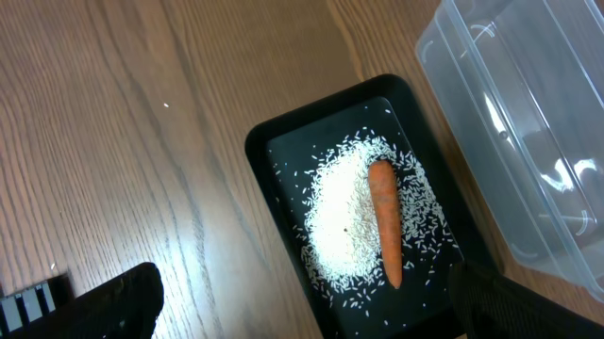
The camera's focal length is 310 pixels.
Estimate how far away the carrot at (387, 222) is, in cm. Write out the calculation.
Actual size ≈ 13.9 cm
Opposite edges: (379, 161), (397, 288)
Apparent size = √((397 - 379)² + (288 - 161)²) = 128 px
Distance = focal length × actual size / apparent size = 310 × 13.9 / 128 = 33.7 cm
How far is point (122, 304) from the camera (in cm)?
8.0
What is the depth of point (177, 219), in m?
0.34
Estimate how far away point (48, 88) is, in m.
0.35
